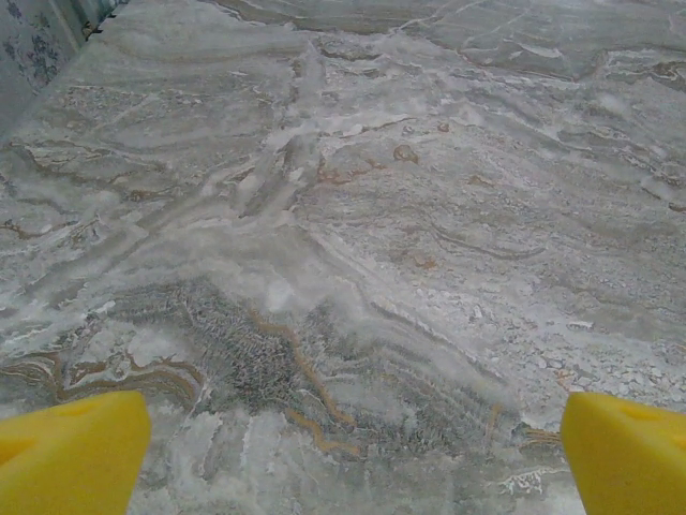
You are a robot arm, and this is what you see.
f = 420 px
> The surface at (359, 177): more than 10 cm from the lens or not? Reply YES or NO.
YES
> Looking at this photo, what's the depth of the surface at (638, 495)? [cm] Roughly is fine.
7
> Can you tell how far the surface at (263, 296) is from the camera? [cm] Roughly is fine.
18
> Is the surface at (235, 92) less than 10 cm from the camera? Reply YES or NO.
NO
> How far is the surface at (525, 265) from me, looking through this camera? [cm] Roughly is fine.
19
